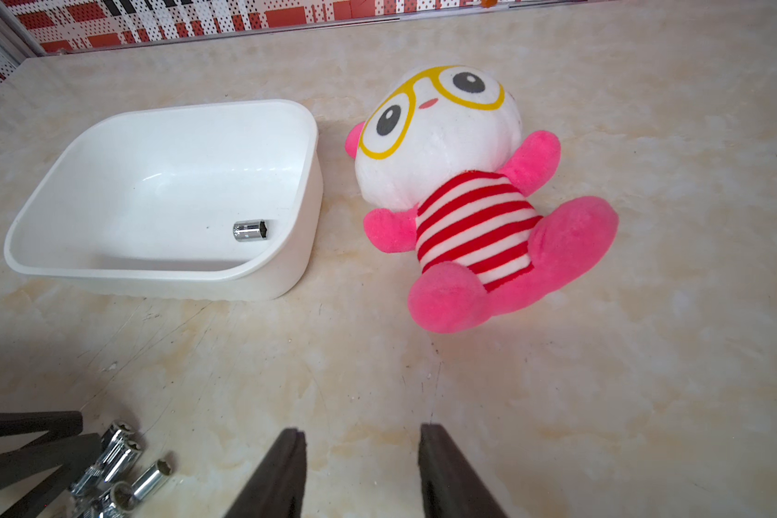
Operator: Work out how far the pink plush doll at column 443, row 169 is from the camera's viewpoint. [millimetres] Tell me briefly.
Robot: 195 millimeters or so.
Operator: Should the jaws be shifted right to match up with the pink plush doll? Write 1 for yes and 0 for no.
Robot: 1
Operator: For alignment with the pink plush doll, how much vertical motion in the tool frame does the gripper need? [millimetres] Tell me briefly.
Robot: It's 56 millimeters up.
